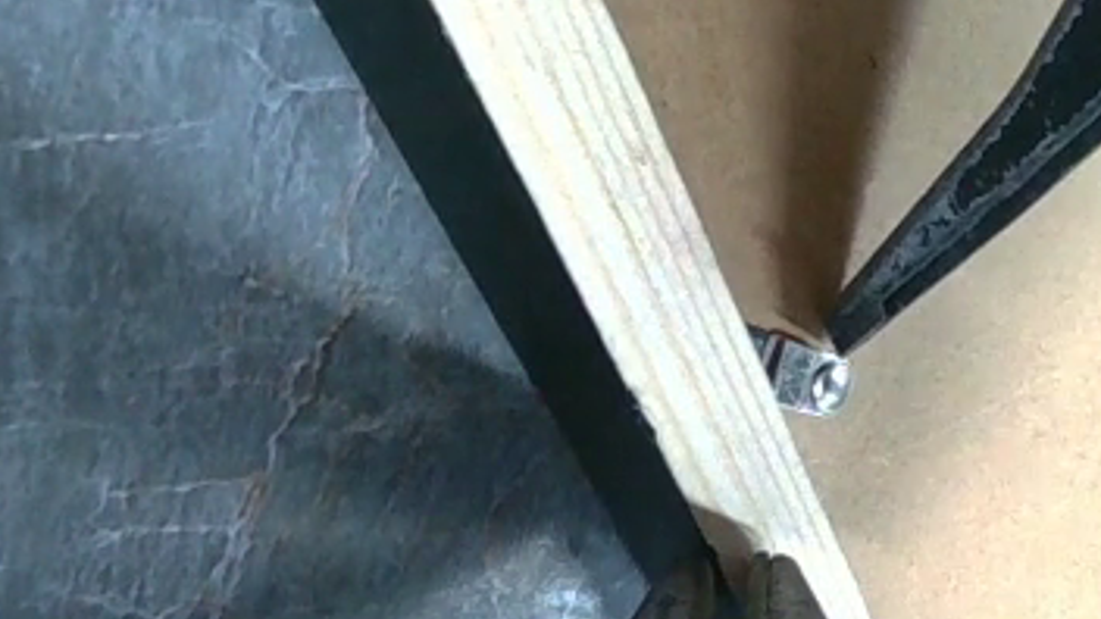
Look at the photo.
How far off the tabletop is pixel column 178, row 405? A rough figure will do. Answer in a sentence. Its height is 0 cm.
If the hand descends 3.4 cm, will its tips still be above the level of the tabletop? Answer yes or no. no
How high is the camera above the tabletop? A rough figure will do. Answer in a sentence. The camera is at 12 cm.
